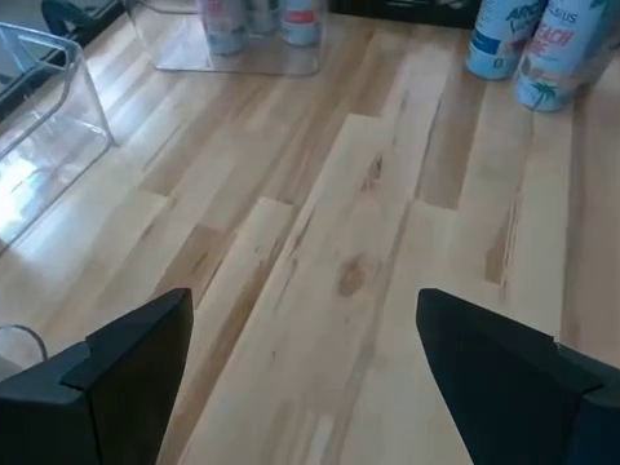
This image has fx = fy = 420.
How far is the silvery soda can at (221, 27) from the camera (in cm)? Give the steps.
Real size ≈ 5.3 cm
Opposite edges: (204, 27), (246, 27)
Size in the image = 246 − 204 = 42 px
Depth = focal length × real size / size in the image = 420 × 5.3 / 42 = 53.0 cm
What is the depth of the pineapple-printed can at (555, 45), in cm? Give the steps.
Real size ≈ 5.4 cm
Opposite edges: (535, 36), (589, 60)
Size in the image = √((589 − 535)² + (60 − 36)²) = 59 px
Depth = focal length × real size / size in the image = 420 × 5.4 / 59 = 38.4 cm
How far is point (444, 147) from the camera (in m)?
0.42
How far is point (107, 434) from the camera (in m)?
0.06
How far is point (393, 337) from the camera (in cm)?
31.6
